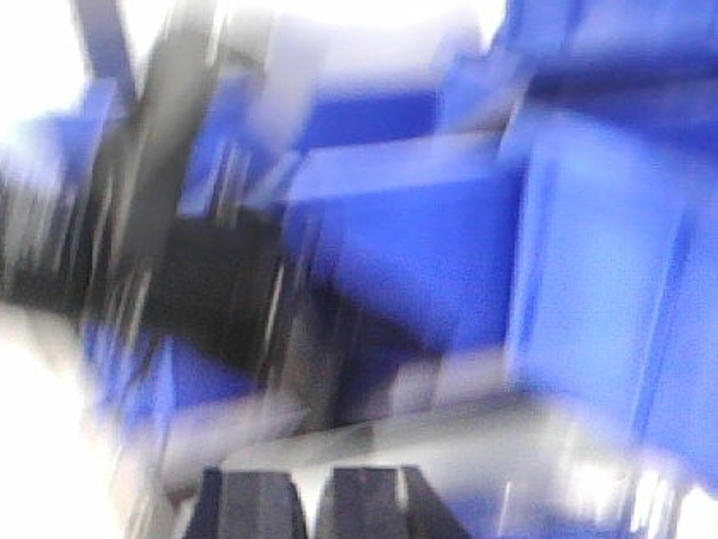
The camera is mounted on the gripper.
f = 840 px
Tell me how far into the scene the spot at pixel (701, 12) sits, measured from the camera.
80.6 centimeters

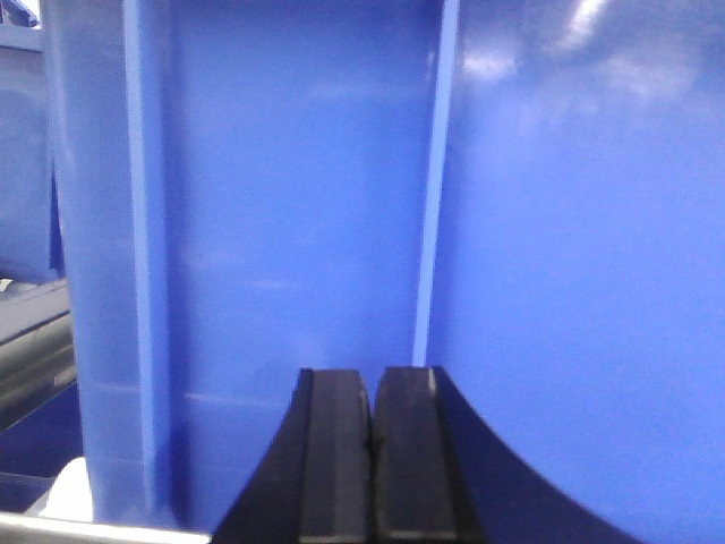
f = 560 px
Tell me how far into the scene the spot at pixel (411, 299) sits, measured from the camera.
14.3 centimeters

